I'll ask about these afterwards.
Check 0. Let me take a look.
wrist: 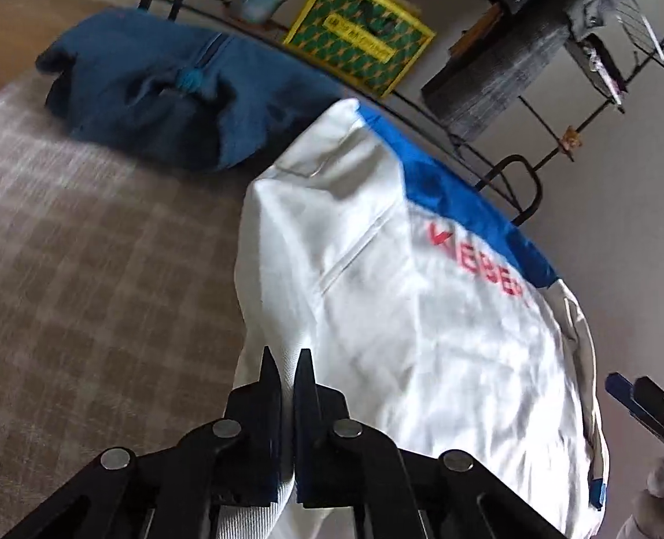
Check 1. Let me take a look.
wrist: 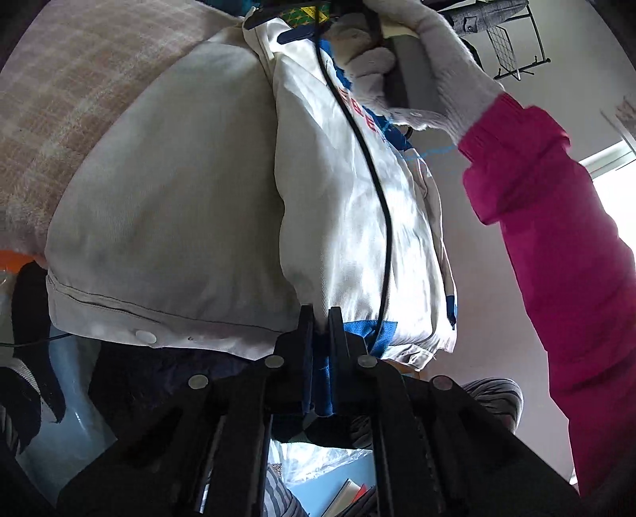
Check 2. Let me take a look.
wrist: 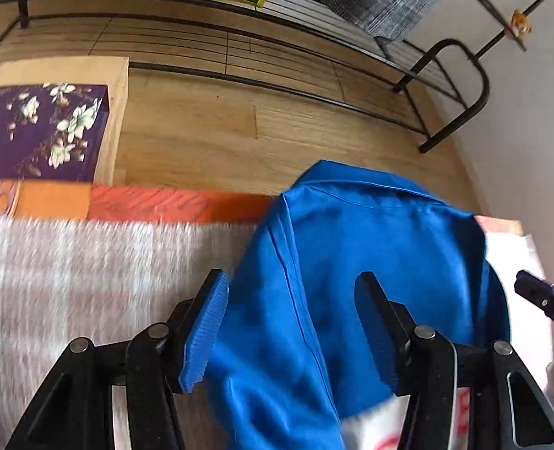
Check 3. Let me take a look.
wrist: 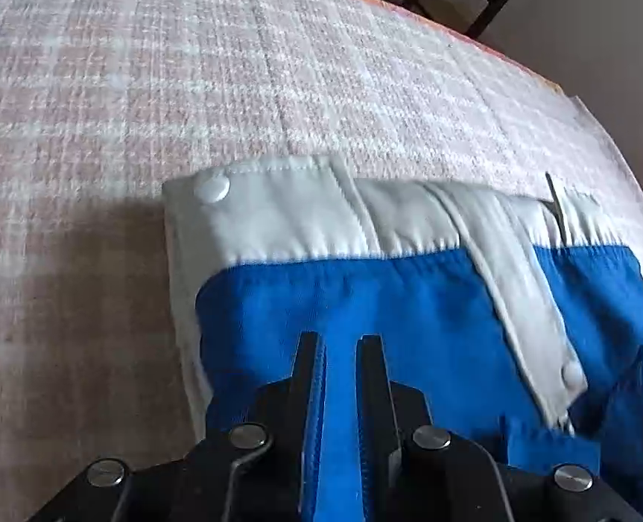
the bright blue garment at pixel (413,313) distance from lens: 0.186 m.
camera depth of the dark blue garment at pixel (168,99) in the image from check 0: 0.264 m.
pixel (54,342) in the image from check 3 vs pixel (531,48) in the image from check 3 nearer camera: Pixel (54,342) in the image from check 3.
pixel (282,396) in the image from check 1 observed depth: 0.073 m.
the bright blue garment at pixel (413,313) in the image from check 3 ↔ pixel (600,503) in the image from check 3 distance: 0.131 m.
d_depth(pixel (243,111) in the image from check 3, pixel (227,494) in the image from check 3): 0.198 m.
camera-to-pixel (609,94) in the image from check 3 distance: 1.045 m.
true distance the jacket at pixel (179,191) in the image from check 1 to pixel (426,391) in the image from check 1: 0.158 m.
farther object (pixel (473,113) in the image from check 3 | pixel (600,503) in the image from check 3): Pixel (473,113) in the image from check 3.
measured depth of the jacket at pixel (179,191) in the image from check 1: 0.125 m.
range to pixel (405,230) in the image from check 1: 0.416 m.
